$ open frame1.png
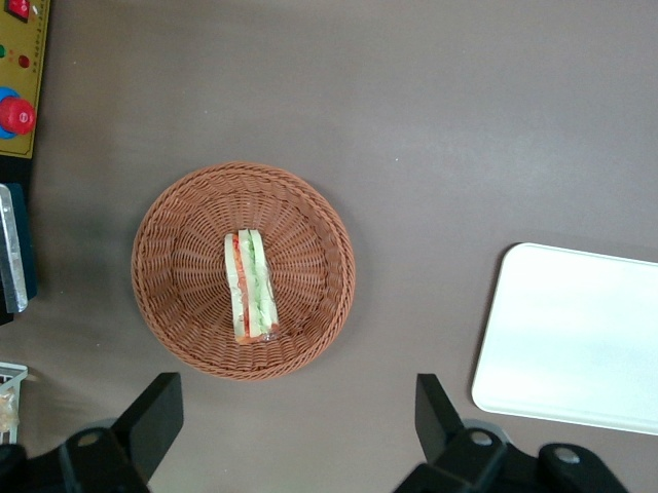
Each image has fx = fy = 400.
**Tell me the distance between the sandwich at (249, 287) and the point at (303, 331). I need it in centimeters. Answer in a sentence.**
The straight-line distance between the sandwich at (249, 287) and the point at (303, 331) is 12.0 centimetres.

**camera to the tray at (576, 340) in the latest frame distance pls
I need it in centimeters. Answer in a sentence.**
The distance between the lens and the tray at (576, 340) in the latest frame is 59.4 centimetres.

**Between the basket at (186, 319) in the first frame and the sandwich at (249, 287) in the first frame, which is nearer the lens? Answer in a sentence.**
Measured from the camera, the closer of the sandwich at (249, 287) in the first frame and the basket at (186, 319) in the first frame is the sandwich.

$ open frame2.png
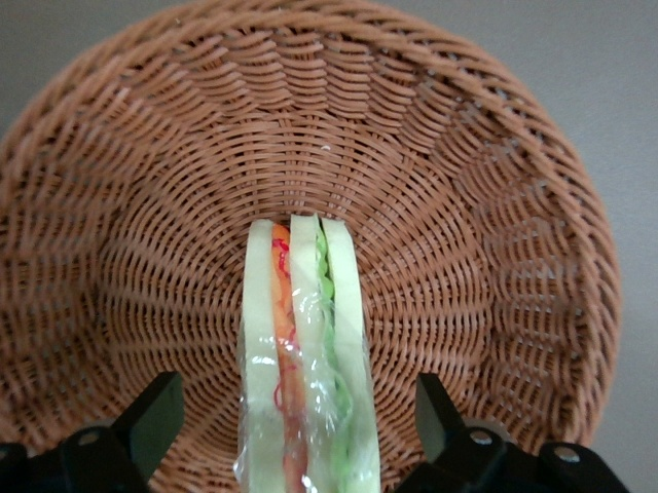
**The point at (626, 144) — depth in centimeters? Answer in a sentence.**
The point at (626, 144) appears at a camera distance of 21.3 centimetres.

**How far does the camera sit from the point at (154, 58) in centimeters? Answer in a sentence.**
Seen from the camera, the point at (154, 58) lies at a depth of 16.1 centimetres.

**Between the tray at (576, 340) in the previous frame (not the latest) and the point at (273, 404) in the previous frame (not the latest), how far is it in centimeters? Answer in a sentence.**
A string stretched from the point at (273, 404) in the previous frame (not the latest) to the tray at (576, 340) in the previous frame (not the latest) would measure 46.6 centimetres.

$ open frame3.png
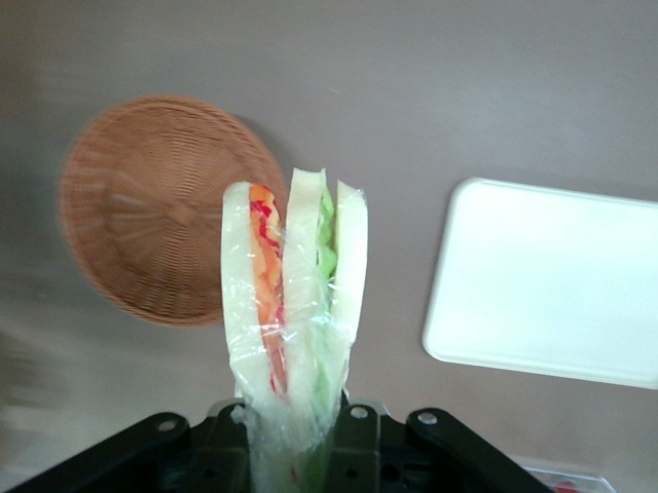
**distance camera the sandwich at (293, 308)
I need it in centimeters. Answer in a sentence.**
In camera coordinates, the sandwich at (293, 308) has a depth of 13.2 centimetres.

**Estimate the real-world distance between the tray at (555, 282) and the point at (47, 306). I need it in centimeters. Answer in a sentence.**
As the crow flies, the tray at (555, 282) to the point at (47, 306) is 73.8 centimetres.

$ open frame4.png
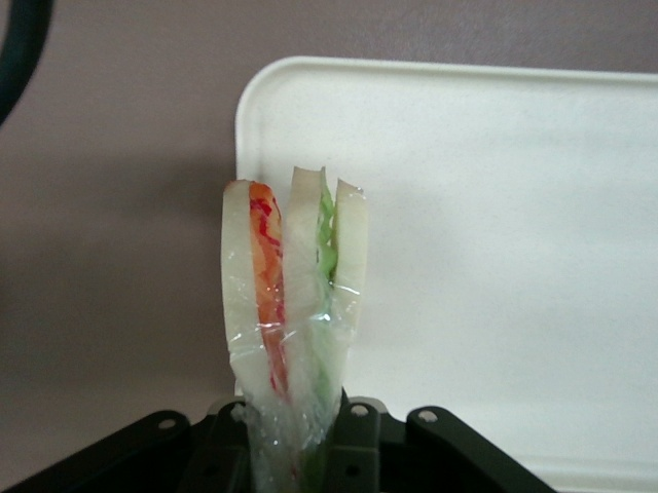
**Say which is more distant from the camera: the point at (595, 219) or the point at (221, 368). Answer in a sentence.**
Of the point at (595, 219) and the point at (221, 368), the more distant from the viewpoint is the point at (221, 368).

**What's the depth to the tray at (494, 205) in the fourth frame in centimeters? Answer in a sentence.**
The tray at (494, 205) in the fourth frame appears at a camera distance of 22.4 centimetres.

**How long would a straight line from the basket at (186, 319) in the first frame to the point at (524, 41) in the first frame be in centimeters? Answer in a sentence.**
The distance from the basket at (186, 319) in the first frame to the point at (524, 41) in the first frame is 60.0 centimetres.

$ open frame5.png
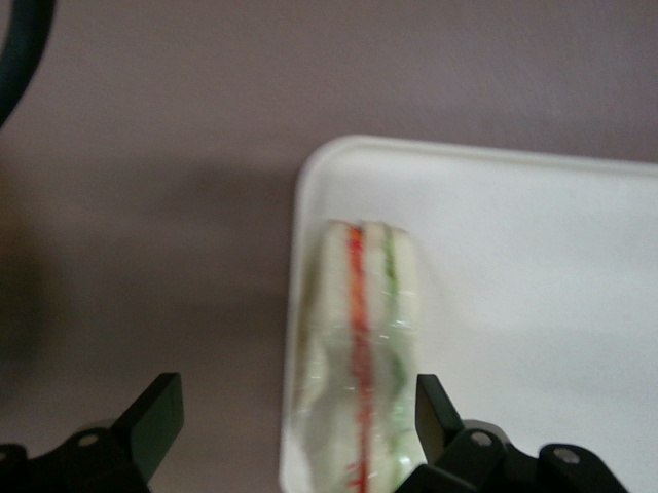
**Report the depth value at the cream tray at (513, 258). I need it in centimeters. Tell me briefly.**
The cream tray at (513, 258) sits 23.1 centimetres from the camera.

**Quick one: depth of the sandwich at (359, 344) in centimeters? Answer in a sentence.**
The camera's distance to the sandwich at (359, 344) comes out to 18.0 centimetres.

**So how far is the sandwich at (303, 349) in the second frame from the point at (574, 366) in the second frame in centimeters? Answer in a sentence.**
The vector from the sandwich at (303, 349) in the second frame to the point at (574, 366) in the second frame has a length of 12.4 centimetres.

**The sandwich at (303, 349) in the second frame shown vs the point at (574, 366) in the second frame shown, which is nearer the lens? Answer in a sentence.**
Between the sandwich at (303, 349) in the second frame shown and the point at (574, 366) in the second frame shown, the one more in the foreground is the sandwich at (303, 349) in the second frame shown.

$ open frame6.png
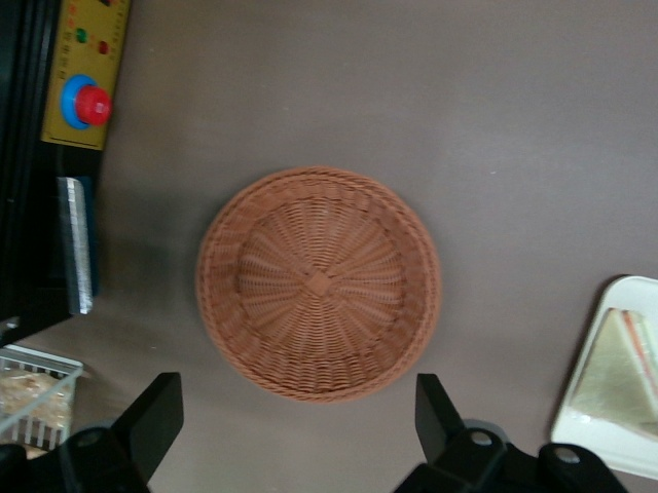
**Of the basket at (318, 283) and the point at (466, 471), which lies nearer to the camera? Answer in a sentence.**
Depth-wise, of the basket at (318, 283) and the point at (466, 471), the nearer is the point at (466, 471).

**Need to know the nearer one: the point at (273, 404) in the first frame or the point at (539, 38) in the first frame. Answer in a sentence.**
Of the point at (273, 404) in the first frame and the point at (539, 38) in the first frame, the shallower in depth is the point at (539, 38) in the first frame.

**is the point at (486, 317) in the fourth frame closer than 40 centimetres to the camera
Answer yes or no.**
Yes.

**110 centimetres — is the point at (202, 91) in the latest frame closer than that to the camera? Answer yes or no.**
Yes.

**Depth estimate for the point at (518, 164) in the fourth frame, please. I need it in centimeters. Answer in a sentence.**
In camera coordinates, the point at (518, 164) in the fourth frame has a depth of 21.6 centimetres.

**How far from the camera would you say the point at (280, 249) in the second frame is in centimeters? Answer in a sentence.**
From where the picture was taken, the point at (280, 249) in the second frame is about 17.4 centimetres away.

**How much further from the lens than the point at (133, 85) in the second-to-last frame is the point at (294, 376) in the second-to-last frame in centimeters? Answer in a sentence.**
Along the optical axis, the point at (294, 376) in the second-to-last frame is offset behind the point at (133, 85) in the second-to-last frame by 3.8 centimetres.

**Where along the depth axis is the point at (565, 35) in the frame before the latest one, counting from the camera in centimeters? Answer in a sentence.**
Looking through the camera, the point at (565, 35) in the frame before the latest one is about 19.9 centimetres away.

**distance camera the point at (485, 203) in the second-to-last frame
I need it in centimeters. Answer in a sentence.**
The photo places the point at (485, 203) in the second-to-last frame at a depth of 22.4 centimetres.

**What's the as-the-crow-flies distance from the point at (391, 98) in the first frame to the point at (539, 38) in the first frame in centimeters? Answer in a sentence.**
As the crow flies, the point at (391, 98) in the first frame to the point at (539, 38) in the first frame is 21.0 centimetres.

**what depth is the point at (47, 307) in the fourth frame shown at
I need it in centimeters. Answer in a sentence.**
From where the picture was taken, the point at (47, 307) in the fourth frame shown is about 25.4 centimetres away.

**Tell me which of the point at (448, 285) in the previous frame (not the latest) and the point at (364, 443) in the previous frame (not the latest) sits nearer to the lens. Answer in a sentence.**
Measured from the camera, the closer of the point at (448, 285) in the previous frame (not the latest) and the point at (364, 443) in the previous frame (not the latest) is the point at (364, 443) in the previous frame (not the latest).

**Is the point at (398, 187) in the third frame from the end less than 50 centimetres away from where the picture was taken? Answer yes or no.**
Yes.

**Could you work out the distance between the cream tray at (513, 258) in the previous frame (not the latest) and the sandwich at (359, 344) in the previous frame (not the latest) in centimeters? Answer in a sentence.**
The 3D distance between the cream tray at (513, 258) in the previous frame (not the latest) and the sandwich at (359, 344) in the previous frame (not the latest) comes to 11.3 centimetres.

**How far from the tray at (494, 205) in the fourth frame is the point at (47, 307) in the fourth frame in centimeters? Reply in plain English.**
Straight-line distance, the point at (47, 307) in the fourth frame to the tray at (494, 205) in the fourth frame: 28.2 centimetres.

